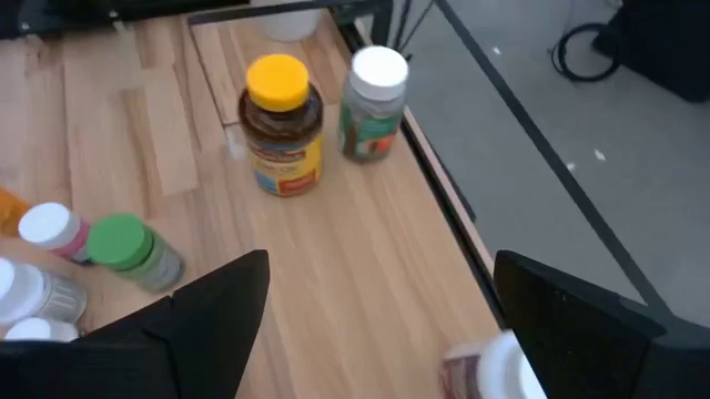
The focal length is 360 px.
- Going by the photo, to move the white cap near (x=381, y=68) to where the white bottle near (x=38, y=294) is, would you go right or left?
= left
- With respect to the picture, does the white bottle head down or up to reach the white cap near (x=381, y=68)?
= up
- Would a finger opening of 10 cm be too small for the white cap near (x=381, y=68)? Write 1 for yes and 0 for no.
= 0
